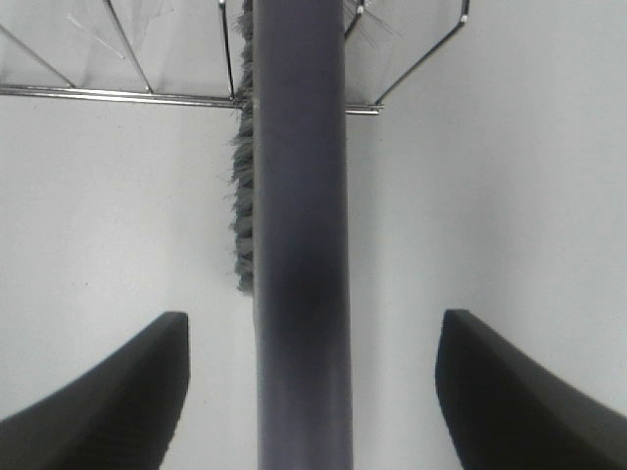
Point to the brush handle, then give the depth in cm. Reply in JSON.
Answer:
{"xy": [300, 264], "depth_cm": 14.6}

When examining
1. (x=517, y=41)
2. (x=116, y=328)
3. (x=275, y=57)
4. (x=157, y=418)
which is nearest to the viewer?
(x=157, y=418)

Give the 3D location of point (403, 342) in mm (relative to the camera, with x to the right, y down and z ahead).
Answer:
(50, 69, 274)

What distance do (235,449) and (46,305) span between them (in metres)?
0.123

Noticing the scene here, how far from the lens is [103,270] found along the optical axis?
0.816 ft

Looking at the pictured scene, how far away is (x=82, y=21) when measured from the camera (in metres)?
0.241

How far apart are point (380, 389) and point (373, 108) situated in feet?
0.508

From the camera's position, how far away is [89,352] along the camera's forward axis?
250mm

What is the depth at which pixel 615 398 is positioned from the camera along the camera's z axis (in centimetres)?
29.5

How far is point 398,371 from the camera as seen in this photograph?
0.900ft

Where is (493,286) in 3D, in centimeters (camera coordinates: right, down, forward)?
(10.2, 3.9, 28.0)

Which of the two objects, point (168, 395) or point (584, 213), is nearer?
point (168, 395)

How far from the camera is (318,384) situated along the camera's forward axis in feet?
0.480

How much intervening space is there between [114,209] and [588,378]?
28.3 cm

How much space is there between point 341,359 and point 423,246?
0.136m

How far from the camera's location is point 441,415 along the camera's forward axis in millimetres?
279

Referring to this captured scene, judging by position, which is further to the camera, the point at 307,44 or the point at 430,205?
the point at 430,205

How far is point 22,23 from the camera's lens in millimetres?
238
